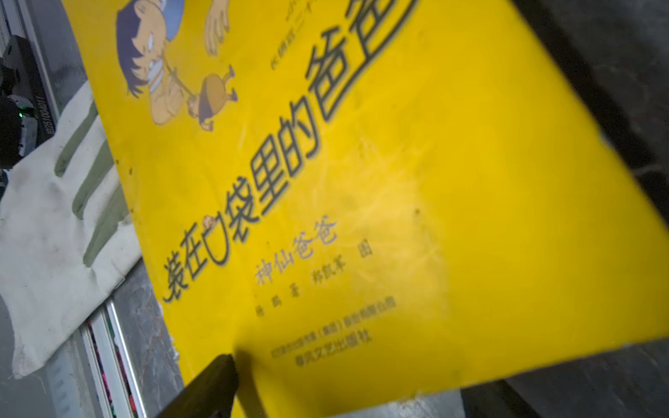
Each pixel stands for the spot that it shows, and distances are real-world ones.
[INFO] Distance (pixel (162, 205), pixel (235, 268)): 0.047 metres
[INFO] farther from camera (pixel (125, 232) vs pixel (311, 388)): pixel (125, 232)
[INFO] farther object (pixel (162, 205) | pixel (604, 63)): pixel (162, 205)
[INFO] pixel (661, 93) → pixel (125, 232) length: 0.277 metres
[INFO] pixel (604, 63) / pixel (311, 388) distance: 0.134 metres
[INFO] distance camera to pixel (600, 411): 0.092 metres
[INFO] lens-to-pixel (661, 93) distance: 0.085 metres
